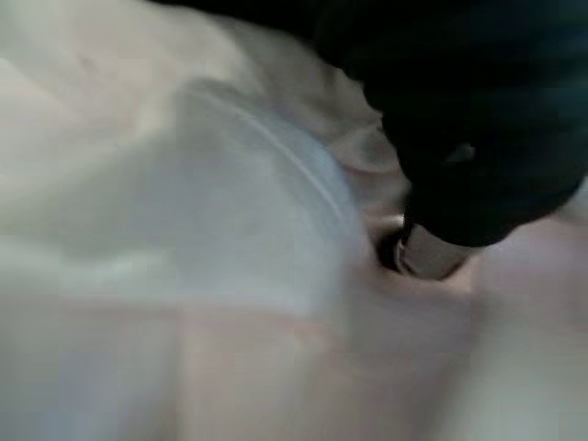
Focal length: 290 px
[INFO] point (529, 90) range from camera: 8.2 centimetres
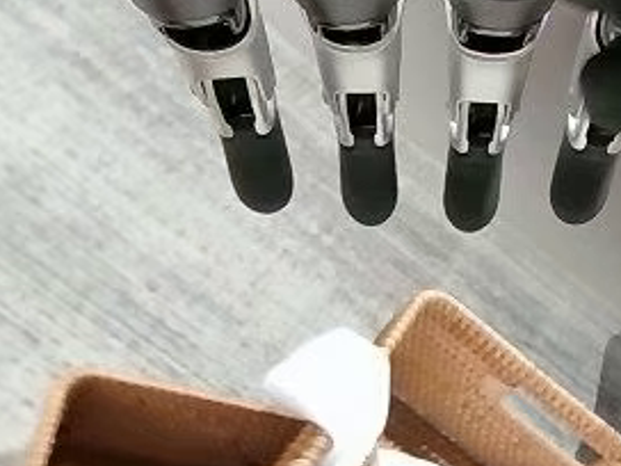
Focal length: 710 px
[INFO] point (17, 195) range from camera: 68.2 centimetres
